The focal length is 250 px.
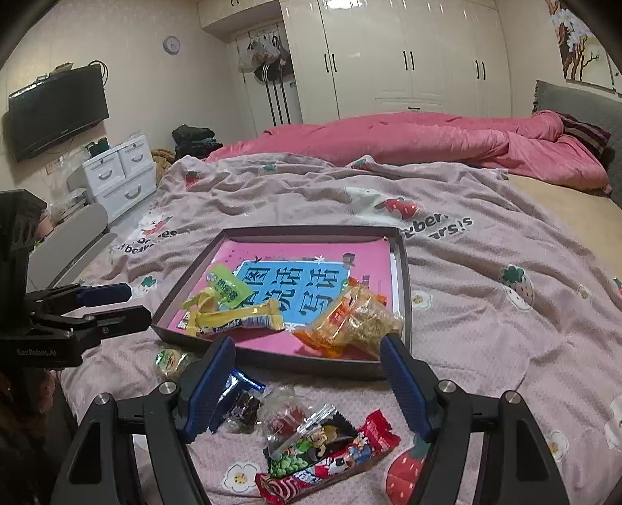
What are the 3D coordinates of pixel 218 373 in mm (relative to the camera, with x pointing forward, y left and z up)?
(87, 38, -49)

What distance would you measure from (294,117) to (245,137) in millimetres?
748

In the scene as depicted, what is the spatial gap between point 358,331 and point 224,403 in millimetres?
141

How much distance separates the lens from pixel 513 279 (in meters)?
0.243

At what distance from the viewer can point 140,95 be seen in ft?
4.643

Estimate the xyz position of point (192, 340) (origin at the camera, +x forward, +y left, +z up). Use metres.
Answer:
(0.237, 0.130, -0.095)

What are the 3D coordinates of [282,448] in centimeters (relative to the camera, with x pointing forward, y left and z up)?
(13.6, 2.1, -14.0)

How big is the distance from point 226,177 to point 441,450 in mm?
736

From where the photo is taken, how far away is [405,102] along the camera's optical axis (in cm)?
209.9

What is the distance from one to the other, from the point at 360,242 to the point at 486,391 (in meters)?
0.278

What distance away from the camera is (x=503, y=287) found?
0.809 feet

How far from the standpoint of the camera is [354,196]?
46.6 centimetres

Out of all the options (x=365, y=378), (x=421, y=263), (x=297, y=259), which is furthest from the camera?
(x=297, y=259)

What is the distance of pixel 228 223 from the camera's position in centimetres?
49.9

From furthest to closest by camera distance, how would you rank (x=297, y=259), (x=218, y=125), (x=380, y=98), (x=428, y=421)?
(x=218, y=125), (x=380, y=98), (x=297, y=259), (x=428, y=421)

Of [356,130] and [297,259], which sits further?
[356,130]

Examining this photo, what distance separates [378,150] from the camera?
0.688 metres

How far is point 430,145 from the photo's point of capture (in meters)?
0.676

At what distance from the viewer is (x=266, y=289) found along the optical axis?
32.6 centimetres

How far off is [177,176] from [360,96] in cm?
222.0

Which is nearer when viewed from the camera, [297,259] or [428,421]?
[428,421]

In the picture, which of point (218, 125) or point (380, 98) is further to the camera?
point (218, 125)

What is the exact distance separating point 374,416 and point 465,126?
1361 millimetres
